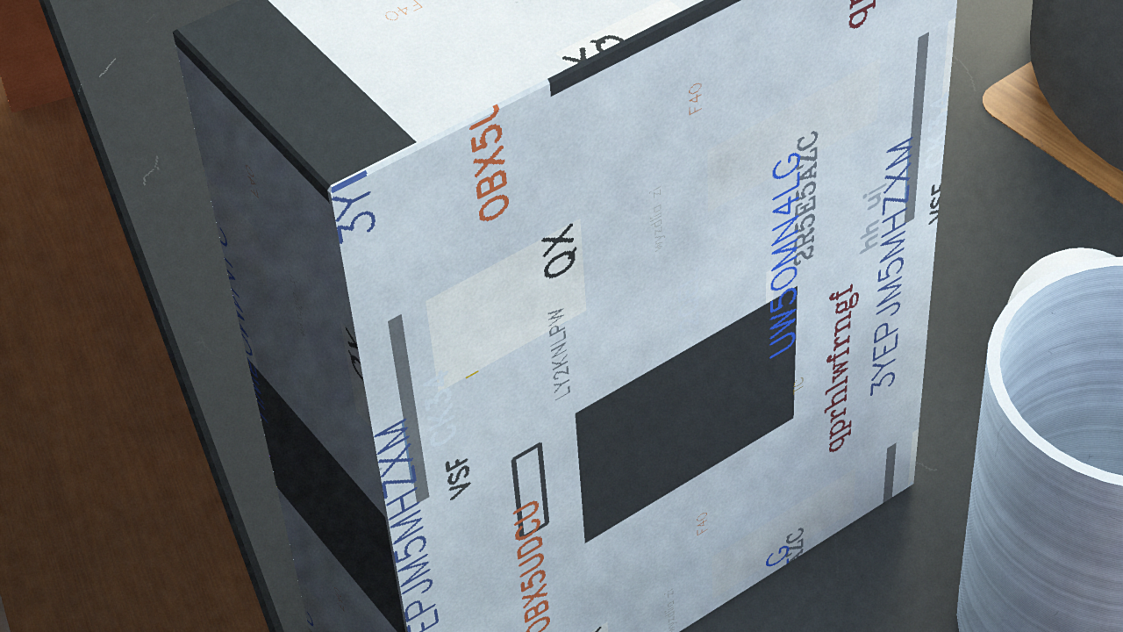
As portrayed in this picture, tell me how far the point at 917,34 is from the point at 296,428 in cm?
17.2

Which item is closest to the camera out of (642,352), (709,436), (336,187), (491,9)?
(336,187)

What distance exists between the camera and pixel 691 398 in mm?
550

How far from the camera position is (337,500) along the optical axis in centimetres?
53.4

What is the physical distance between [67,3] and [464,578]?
374 millimetres

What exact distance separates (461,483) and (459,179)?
0.294 feet

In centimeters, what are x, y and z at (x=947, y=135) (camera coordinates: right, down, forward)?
(12.9, -6.0, 74.8)

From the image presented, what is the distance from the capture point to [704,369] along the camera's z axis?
1.789 ft

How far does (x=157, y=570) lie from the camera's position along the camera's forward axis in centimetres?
153.2

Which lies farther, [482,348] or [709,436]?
[709,436]

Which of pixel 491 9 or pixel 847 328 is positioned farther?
pixel 847 328

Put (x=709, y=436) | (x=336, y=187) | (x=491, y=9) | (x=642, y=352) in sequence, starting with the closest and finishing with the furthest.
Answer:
(x=336, y=187), (x=491, y=9), (x=642, y=352), (x=709, y=436)

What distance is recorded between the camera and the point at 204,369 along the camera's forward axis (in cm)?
69.3

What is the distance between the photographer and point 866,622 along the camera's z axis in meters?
0.613

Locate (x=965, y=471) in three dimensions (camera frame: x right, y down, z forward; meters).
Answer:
(0.117, 0.045, 0.648)

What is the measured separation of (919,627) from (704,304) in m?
0.135

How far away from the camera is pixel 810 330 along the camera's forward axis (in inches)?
22.20

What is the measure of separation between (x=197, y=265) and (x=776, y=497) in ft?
0.733

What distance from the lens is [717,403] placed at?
0.558 m

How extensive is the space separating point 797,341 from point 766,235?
0.045 m

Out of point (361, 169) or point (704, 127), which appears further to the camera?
point (704, 127)

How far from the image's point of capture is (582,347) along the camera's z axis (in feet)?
1.674

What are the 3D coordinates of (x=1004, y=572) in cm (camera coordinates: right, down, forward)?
(11.1, 6.4, 56.1)
